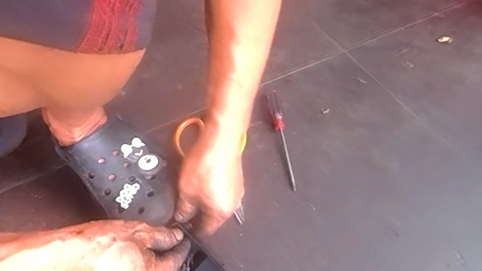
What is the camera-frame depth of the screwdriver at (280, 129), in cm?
45.2
